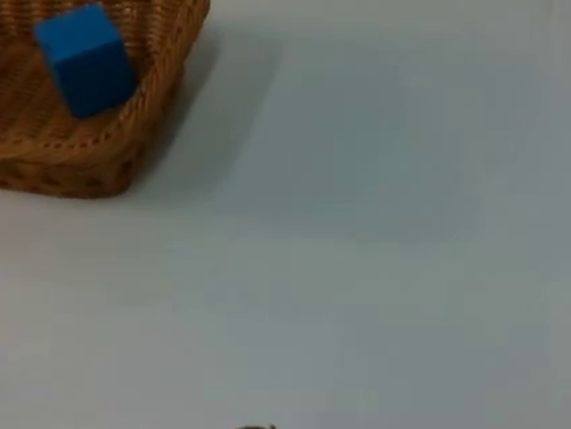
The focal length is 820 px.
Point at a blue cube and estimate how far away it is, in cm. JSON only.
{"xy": [79, 41], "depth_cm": 56.2}
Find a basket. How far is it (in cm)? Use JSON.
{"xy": [71, 163], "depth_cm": 49.8}
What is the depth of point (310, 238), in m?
0.522
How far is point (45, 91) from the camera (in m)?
0.615
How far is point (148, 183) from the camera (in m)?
0.562
